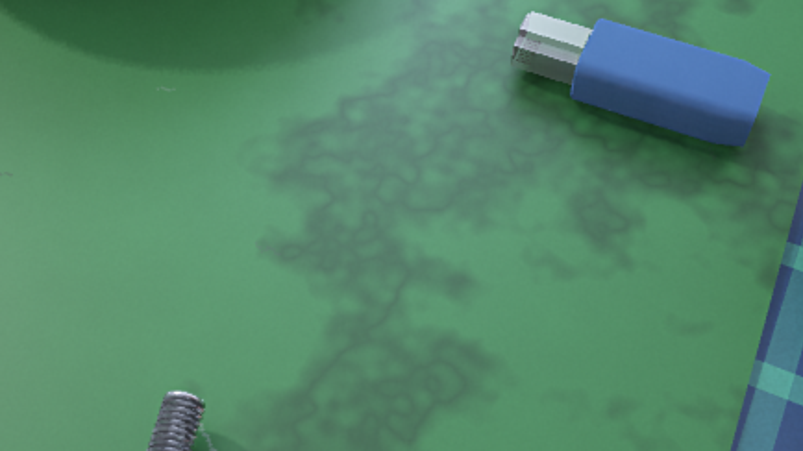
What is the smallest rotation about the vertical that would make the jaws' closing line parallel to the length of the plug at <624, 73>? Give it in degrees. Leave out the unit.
27
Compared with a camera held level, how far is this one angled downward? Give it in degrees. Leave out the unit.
56
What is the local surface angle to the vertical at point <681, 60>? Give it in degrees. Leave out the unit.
90
